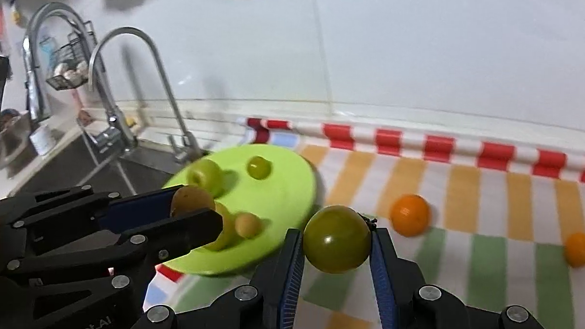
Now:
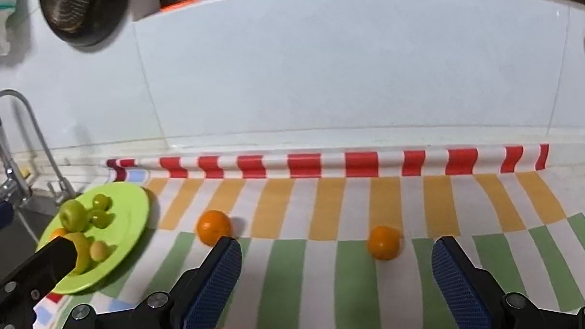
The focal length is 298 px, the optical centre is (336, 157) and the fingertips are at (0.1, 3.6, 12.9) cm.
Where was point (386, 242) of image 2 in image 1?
out of view
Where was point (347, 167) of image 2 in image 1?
[535, 165]
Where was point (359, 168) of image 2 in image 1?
[544, 167]
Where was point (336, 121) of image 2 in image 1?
[531, 114]
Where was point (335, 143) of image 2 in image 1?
[526, 137]
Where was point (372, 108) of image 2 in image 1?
[566, 108]
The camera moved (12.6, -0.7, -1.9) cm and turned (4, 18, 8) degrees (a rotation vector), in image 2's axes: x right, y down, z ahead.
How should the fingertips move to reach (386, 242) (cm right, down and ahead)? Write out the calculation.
In image 1: out of view, so can't triangulate
Depth ≈ 27.2 cm
Right of the camera ≈ 4.7 cm
Down from the camera ≈ 8.1 cm
From the fingertips = (right, down, depth) - fingertips = (4.7, 8.1, 27.2) - (0.1, 3.6, 12.9) = (4.6, 4.5, 14.3) cm
Between the fingers? no
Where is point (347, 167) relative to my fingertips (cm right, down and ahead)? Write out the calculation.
In image 1: (535, 165)
Lens distortion: too large to triangulate
Depth ≈ 39.1 cm
Right of the camera = (x - centre x) × depth / focal length = (347 - 336) × 39.1 / 298 = 1.4 cm
Down from the camera = (y - centre y) × depth / focal length = (167 - 157) × 39.1 / 298 = 1.3 cm
From the fingertips = (right, down, depth) - fingertips = (1.4, 1.3, 39.1) - (0.1, 3.6, 12.9) = (1.3, -2.3, 26.2) cm
Between the fingers? no
